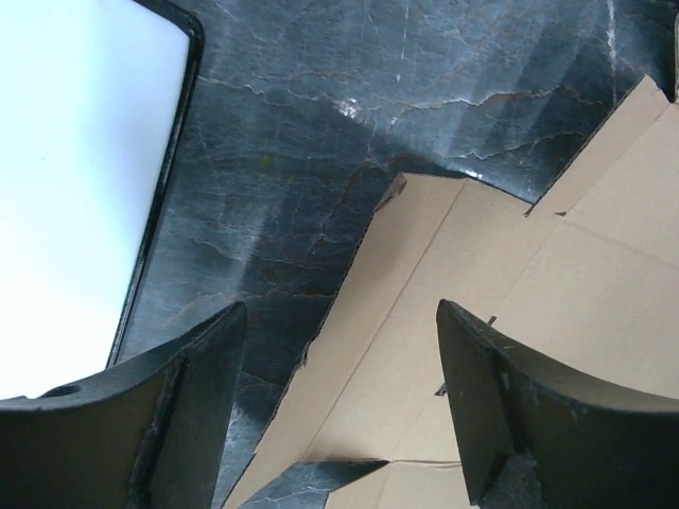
By how much should the gripper move forward to bring its tips level with the thin cardboard seen at (574, 276)?
A. 0.083 m
B. 0.049 m
B
